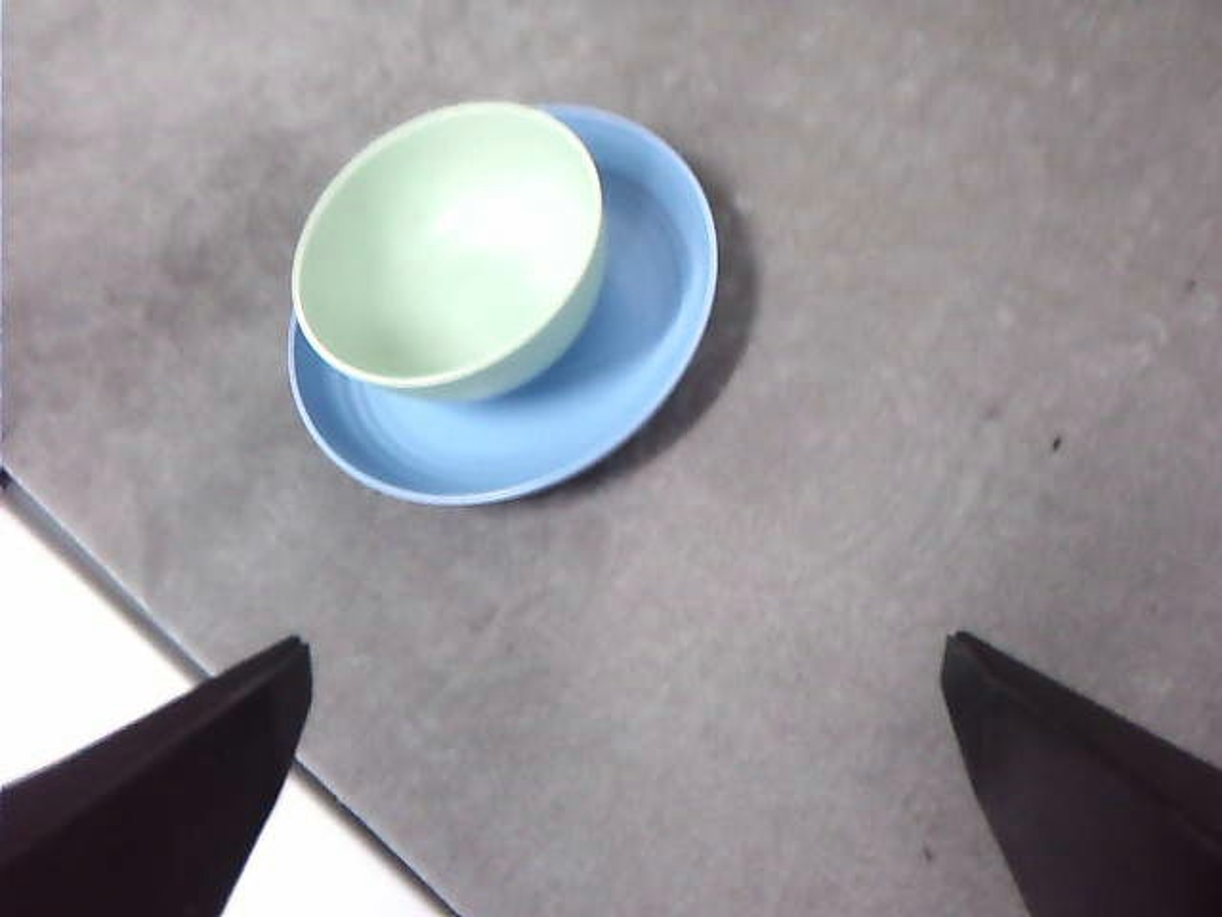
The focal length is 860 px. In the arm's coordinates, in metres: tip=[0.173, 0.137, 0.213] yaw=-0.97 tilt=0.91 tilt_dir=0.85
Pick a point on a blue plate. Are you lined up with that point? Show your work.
Blue plate: at (422, 449)
Going straight down, the gripper lands at: (800, 813)
Error right in the picture: about -0.146 m
Error up in the picture: about 0.147 m
Picture right, in the arm's axes = (cos(yaw), sin(yaw)) = (cos(-0.97), sin(-0.97)) = (0.565, -0.825)
Picture up, in the arm's axes = (-sin(yaw), cos(yaw)) = (0.825, 0.565)
Move = error right * picture right + error up * picture up = -0.146 * (0.565, -0.825) + 0.147 * (0.825, 0.565) = (0.039, 0.204) m
Goal = tip + move = (0.173, 0.137) + (0.039, 0.204) = (0.212, 0.341) m
Length of the move = sqrt(0.039^2 + 0.204^2) = 0.208 m
Lined up (within 0.02 m)? 0.208 >= 0.02, so no
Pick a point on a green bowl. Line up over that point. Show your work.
Green bowl: at (447, 262)
Going straight down, the gripper lands at: (800, 813)
Error right in the picture: about -0.138 m
Error up in the picture: about 0.239 m
Picture right, in the arm's axes = (cos(yaw), sin(yaw)) = (cos(-0.97), sin(-0.97)) = (0.565, -0.825)
Picture up, in the arm's axes = (-sin(yaw), cos(yaw)) = (0.825, 0.565)
Move = error right * picture right + error up * picture up = -0.138 * (0.565, -0.825) + 0.239 * (0.825, 0.565) = (0.119, 0.249) m
Goal = tip + move = (0.173, 0.137) + (0.119, 0.249) = (0.292, 0.386) m
Length of the move = sqrt(0.119^2 + 0.249^2) = 0.276 m
Lined up already (within 0.02 m)? 0.276 >= 0.02, so no
